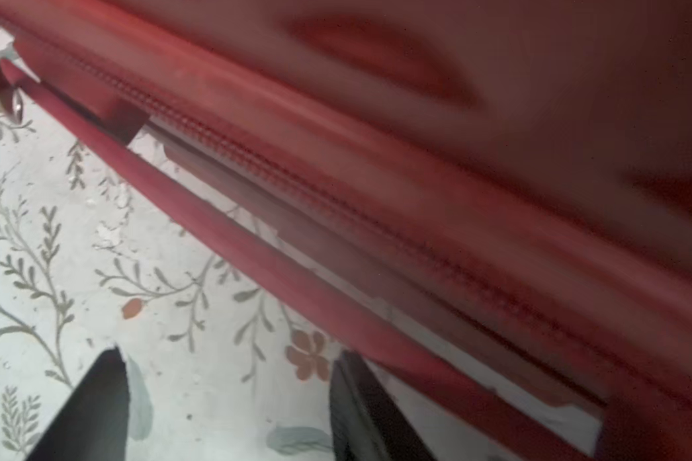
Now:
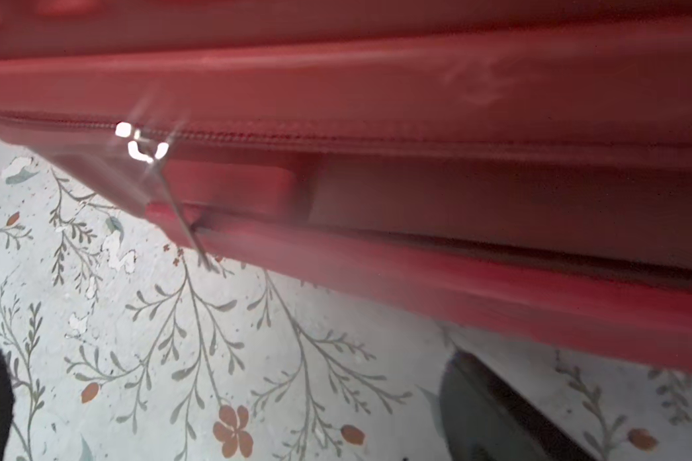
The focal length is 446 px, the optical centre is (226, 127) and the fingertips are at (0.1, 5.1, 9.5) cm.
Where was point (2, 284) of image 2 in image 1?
[0, 181]
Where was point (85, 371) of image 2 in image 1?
[123, 285]
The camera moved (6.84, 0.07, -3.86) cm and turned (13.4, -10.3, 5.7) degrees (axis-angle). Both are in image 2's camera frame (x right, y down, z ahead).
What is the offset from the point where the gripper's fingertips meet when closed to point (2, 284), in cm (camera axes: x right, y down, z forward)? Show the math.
In image 1: (0, 181)
Lens distortion: small
Corrected for the turn = (0, 181) rotated by (-13.4, 10.3, -5.7) degrees = (94, 303)
Shift in x = 94 - 2 = 92 px
Pixels from centre = 94 - 226 = -132 px
Depth = (focal length * move right - pixels from centre * move ahead) / shift = (446 * 6.84 - (-132) * (-3.86)) / 92 = (3050.64 - 509.52) / 92 = 2541.12 / 92 = 27.6 cm
Right of the camera ≈ -13.9 cm
Down from the camera ≈ 9.1 cm
From the fingertips = (right, down, depth) - fingertips = (-13.9, 9.1, 27.6) - (0.1, 5.1, 9.5) = (-14.0, 4.0, 18.1) cm
If I closed now, would that point be between the fingertips? no
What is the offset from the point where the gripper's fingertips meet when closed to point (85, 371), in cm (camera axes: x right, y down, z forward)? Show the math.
In image 1: (123, 285)
Lens distortion: small
Corrected for the turn = (123, 285) rotated by (-13.4, 10.3, -5.7) degrees = (221, 417)
Shift in x = 221 - 85 = 136 px
Pixels from centre = 221 - 226 = -5 px
Depth = (focal length * move right - pixels from centre * move ahead) / shift = (446 * 6.84 - (-5) * (-3.86)) / 136 = (3050.64 - 19.3) / 136 = 3031.34 / 136 = 22.3 cm
Right of the camera ≈ -7.1 cm
Down from the camera ≈ 11.4 cm
From the fingertips = (right, down, depth) - fingertips = (-7.1, 11.4, 22.3) - (0.1, 5.1, 9.5) = (-7.2, 6.3, 12.8) cm
If I closed now, would that point be between the fingertips? no
